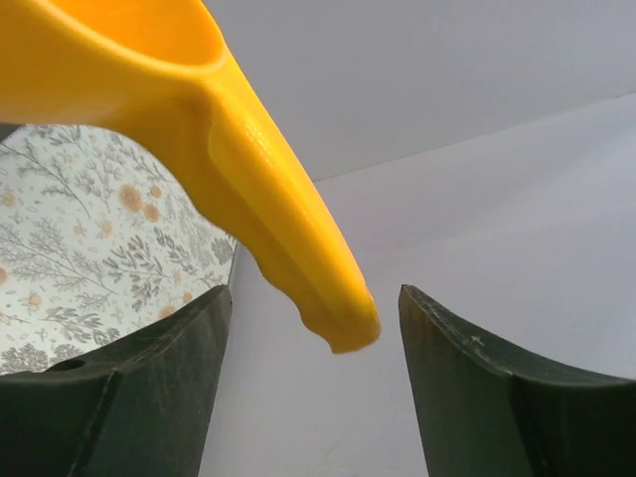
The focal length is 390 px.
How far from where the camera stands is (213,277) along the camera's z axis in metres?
0.69

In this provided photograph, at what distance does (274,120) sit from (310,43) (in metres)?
0.17

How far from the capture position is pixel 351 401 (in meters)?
0.56

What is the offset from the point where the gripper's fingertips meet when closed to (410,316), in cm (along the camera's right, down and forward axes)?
(3.2, 0.5, -1.9)

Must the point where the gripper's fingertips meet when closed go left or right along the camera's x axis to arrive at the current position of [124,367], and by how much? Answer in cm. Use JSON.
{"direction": "left", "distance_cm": 3.5}

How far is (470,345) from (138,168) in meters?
0.59

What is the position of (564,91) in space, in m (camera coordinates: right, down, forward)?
(0.441, -0.270, 0.690)

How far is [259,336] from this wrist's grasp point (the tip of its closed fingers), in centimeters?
56.5

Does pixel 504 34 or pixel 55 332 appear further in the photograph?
pixel 504 34

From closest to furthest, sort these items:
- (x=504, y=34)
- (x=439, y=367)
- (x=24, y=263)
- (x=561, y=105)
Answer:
1. (x=439, y=367)
2. (x=24, y=263)
3. (x=504, y=34)
4. (x=561, y=105)

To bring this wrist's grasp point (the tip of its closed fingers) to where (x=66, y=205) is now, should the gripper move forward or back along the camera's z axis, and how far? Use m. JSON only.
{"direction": "forward", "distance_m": 0.305}

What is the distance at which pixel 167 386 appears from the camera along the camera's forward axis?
0.09 metres

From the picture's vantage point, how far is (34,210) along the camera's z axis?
41.7 centimetres

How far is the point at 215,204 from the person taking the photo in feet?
0.30

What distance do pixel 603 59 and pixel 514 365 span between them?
31.08 inches

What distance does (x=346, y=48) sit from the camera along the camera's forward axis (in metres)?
0.65

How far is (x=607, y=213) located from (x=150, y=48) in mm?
677

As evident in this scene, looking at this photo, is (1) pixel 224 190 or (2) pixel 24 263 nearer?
(1) pixel 224 190

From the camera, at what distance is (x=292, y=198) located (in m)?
0.09

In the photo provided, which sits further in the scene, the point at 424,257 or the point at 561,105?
the point at 561,105

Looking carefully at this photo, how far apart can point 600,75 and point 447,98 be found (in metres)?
0.25

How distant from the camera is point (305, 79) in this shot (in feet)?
2.27

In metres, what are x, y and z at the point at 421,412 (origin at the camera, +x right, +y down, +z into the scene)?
(0.031, 0.051, 0.117)

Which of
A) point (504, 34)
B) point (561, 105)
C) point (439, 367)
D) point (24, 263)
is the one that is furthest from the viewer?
point (561, 105)

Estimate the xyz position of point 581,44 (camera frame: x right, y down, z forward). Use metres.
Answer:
(0.428, -0.323, 0.627)

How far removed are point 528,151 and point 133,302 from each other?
69.2 cm

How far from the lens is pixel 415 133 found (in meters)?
0.77
